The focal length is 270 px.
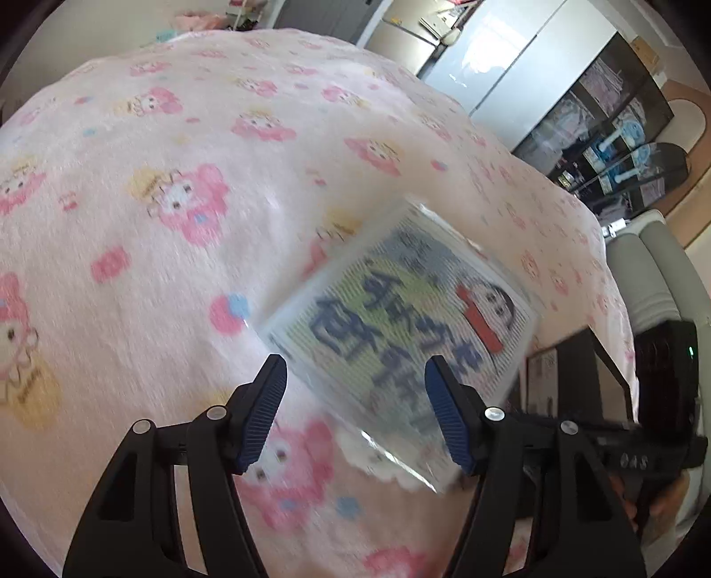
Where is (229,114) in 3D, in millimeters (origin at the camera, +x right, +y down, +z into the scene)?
(-150, -213, 255)

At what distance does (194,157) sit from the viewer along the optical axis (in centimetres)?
19.9

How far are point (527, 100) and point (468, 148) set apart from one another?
1.327 metres

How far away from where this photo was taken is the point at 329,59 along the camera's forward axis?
0.515m

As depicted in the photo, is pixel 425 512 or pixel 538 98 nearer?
pixel 425 512

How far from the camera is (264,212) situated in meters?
0.210

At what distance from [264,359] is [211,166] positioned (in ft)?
0.578

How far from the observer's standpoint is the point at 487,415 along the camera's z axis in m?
0.070

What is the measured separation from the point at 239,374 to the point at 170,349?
0.044m

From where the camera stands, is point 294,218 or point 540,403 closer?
point 294,218

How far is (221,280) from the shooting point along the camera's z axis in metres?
0.166

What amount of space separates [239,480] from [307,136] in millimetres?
349

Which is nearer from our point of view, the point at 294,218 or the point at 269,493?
the point at 269,493

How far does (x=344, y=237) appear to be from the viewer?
0.783 ft

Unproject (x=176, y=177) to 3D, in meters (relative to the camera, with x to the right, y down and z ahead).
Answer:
(-0.148, -0.094, 0.179)

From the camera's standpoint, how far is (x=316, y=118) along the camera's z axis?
331 mm

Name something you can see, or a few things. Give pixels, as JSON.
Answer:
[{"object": "cartoon packet", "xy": [400, 338]}]

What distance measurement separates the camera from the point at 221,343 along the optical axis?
14.8 cm
